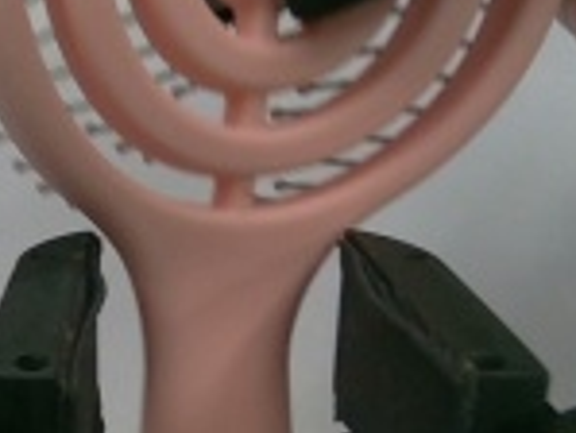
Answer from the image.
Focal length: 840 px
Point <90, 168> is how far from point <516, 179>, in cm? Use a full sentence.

A straight line from point <516, 179> to point <90, 168> would be 23.2 centimeters long.

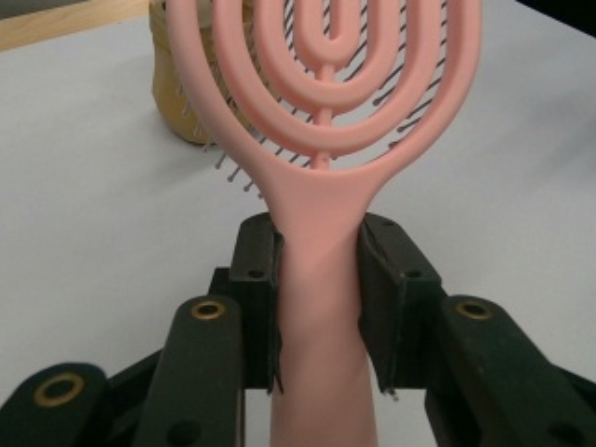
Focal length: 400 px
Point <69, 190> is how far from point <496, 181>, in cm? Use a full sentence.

A straight line from point <496, 181> to point <69, 190> would be 26.9 centimeters long.

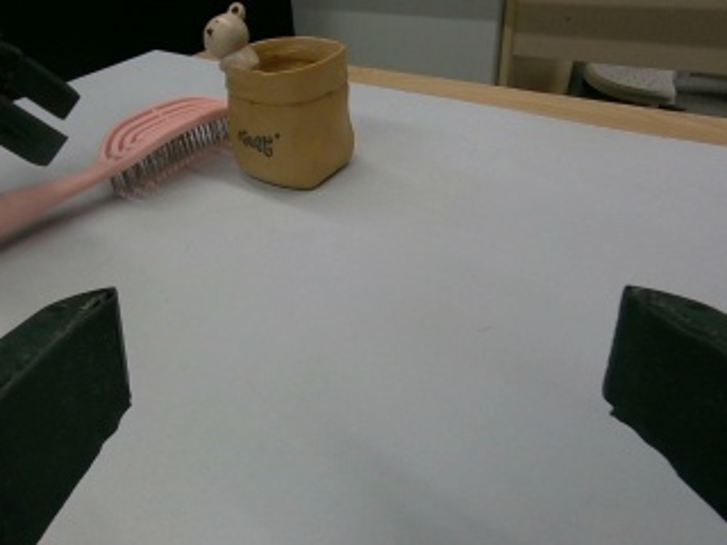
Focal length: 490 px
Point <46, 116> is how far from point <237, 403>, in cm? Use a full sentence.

A straight line from point <237, 403> to point <46, 116> would be 44.5 centimeters long.

